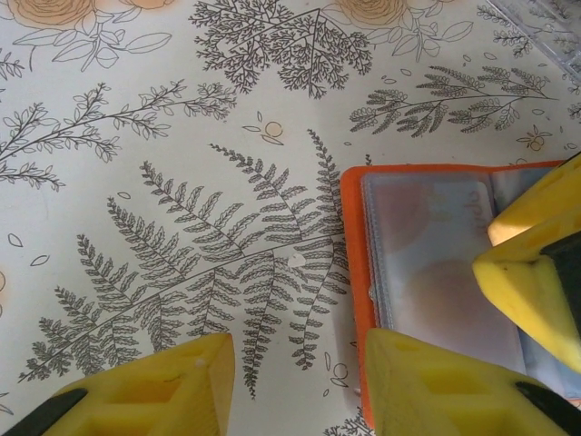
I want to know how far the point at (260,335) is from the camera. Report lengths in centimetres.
13.9 centimetres.

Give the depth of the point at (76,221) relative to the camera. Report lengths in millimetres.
138 millimetres.

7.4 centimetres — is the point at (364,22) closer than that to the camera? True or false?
False.

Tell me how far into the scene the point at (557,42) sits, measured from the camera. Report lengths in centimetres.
18.6 centimetres.

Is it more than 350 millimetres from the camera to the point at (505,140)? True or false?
False.

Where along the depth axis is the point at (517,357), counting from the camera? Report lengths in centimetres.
13.7 centimetres.

